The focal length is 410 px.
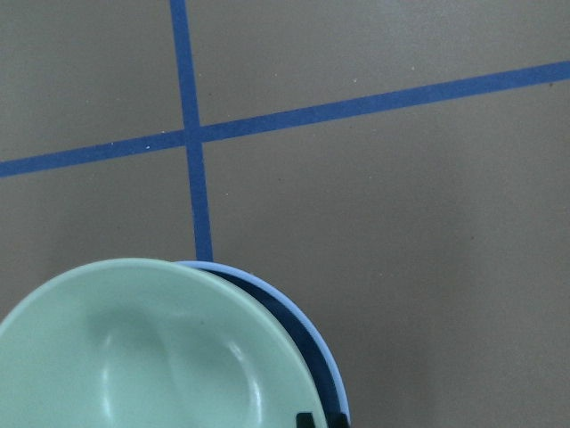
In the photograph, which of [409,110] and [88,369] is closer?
[88,369]

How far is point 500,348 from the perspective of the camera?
0.210 metres

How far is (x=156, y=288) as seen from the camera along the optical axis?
0.607 ft

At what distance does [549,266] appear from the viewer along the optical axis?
0.210m

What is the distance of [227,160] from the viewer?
241 mm

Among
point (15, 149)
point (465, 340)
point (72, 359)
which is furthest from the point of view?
point (15, 149)

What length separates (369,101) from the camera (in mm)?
232

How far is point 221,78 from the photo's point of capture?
24.6cm

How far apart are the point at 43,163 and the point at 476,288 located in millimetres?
266

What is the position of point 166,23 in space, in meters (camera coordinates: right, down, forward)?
(-0.074, -0.117, 0.255)

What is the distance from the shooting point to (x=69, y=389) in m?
0.191

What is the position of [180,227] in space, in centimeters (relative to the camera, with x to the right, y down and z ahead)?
(-6.2, 0.9, 24.1)

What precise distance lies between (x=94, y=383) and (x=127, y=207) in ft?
0.327

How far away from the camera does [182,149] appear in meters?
0.246

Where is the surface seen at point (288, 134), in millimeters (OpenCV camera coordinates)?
(2, -45, 237)

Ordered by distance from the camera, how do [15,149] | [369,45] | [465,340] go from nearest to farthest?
1. [465,340]
2. [369,45]
3. [15,149]

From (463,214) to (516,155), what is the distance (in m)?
0.042

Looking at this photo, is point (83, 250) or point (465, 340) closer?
point (465, 340)

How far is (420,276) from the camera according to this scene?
21.9cm

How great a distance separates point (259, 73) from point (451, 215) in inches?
5.34

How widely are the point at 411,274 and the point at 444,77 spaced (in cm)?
11.0

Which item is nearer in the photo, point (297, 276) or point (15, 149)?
point (297, 276)
